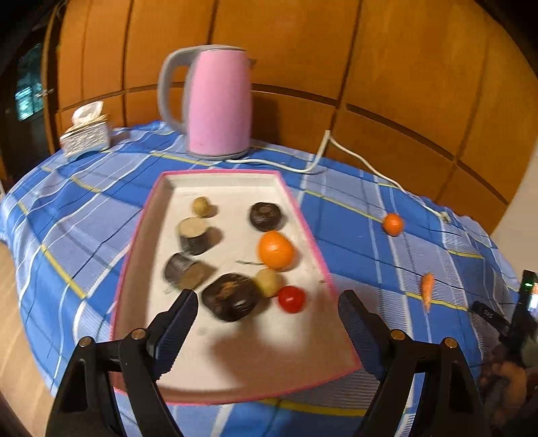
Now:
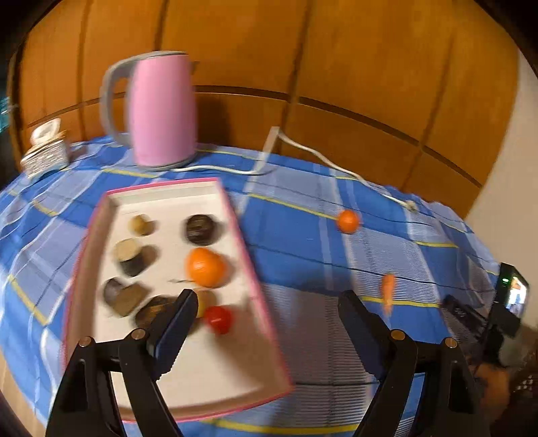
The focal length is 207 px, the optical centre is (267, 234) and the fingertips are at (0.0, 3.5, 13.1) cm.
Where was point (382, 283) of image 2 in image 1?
[422, 283]
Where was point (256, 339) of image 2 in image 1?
[324, 319]
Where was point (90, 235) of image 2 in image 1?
[146, 212]
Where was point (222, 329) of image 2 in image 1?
[292, 308]
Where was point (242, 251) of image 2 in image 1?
[308, 240]
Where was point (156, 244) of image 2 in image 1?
[220, 227]
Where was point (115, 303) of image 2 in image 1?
[179, 278]
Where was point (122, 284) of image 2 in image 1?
[190, 260]
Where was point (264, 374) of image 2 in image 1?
[328, 354]
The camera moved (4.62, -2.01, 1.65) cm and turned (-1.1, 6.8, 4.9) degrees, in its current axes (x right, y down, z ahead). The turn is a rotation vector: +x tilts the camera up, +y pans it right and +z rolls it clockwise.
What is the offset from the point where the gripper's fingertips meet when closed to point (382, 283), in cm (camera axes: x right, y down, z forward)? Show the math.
Same point in image 1: (422, 283)
Lens distortion: noticeable, but triangulation still works here
With the camera's turn undone = (422, 283) rotated by (1.1, -6.8, -4.9) degrees = (389, 264)
Disparity in y = 264 − 283 = -19 px
Pixels from centre = 264 − 234 = 30 px
Depth = (focal length × move down − pixels from centre × move ahead) / disparity = (207 × (-2.01) − 30 × 1.65) / (-19) = (-416.07 − 49.5) / (-19) = -465.57 / (-19) = 24.5 cm
Right of the camera ≈ 15.8 cm
Down from the camera ≈ 6.8 cm
Offset = (right, down, depth) − fingertips = (15.8, 6.8, 24.5) − (0.0, 3.5, 13.1) = (15.8, 3.3, 11.4) cm
Between the fingers? no
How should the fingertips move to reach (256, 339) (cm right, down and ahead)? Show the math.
Same point in image 1: (324, 319)
Lens distortion: too large to triangulate
Estimated depth ≈ 16.9 cm
Right of the camera ≈ -0.9 cm
Down from the camera ≈ 9.4 cm
Offset = (right, down, depth) − fingertips = (-0.9, 9.4, 16.9) − (0.0, 3.5, 13.1) = (-0.9, 5.9, 3.8) cm
Between the fingers? no
